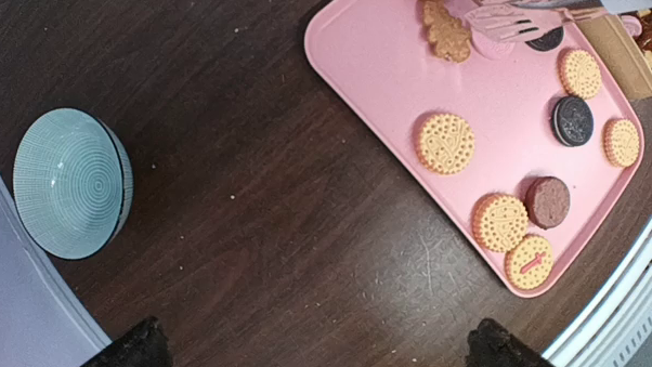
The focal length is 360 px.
Which way should the tan cookie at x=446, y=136 be pushed to move it toward the nearest side edge of the photo, left or right?
(a) left
(b) right
b
Moving the tan cookie which way, right or left, would make it more off-centre in the picture?
(a) left
(b) right
b
